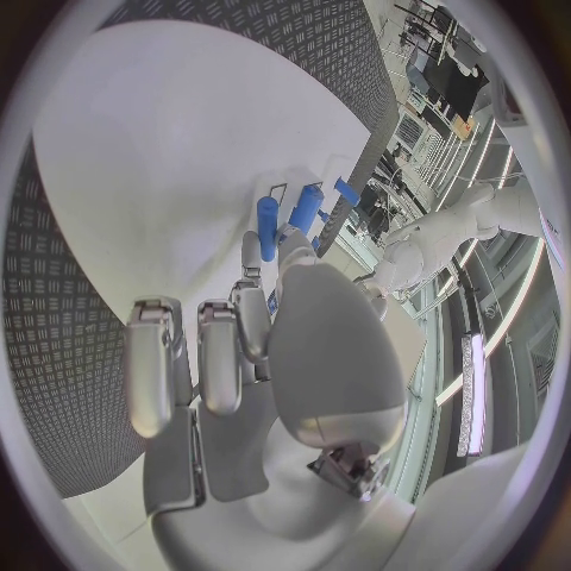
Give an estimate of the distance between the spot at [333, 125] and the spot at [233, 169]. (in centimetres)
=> about 11.8 cm
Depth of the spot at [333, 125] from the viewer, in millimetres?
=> about 126 mm
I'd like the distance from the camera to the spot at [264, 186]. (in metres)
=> about 0.103 m
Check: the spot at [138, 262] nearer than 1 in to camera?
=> no
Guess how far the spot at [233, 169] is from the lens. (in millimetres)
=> about 83 mm
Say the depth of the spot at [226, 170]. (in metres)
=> about 0.080 m
